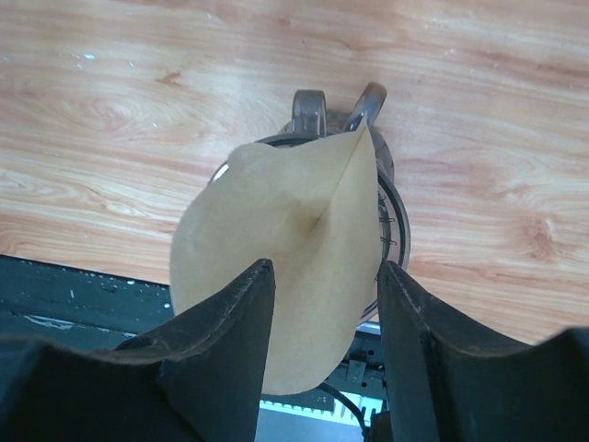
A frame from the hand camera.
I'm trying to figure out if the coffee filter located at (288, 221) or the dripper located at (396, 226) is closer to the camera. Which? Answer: The coffee filter
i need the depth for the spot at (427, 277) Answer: 0.369 metres
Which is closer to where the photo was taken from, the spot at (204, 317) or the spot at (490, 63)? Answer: The spot at (204, 317)
